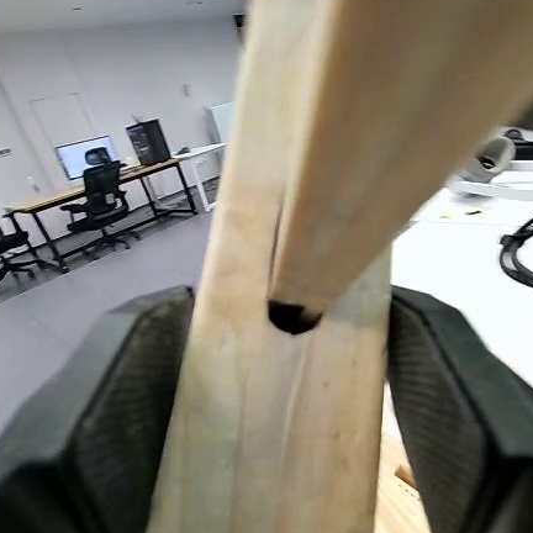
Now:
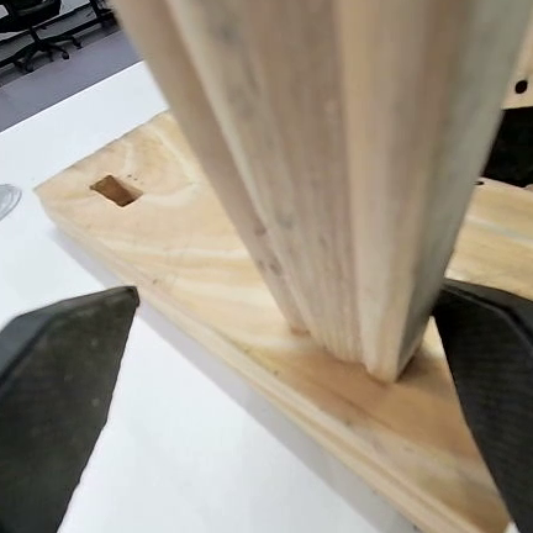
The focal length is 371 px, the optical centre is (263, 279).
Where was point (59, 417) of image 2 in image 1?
on the gripper
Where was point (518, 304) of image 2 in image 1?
on the gripper
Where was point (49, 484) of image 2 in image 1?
on the gripper
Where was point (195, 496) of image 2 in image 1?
out of view
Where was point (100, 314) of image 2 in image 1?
on the gripper
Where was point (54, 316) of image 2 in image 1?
on the gripper
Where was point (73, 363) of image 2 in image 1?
on the gripper
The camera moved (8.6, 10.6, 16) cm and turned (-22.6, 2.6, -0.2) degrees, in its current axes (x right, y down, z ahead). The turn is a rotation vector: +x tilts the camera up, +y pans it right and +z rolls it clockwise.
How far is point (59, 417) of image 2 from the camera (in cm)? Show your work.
Match in image 1: it moves with the camera, so can't triangulate
Depth: about 6.7 cm
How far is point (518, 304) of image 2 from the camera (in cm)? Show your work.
Match in image 1: it moves with the camera, so can't triangulate
Depth: about 6.7 cm
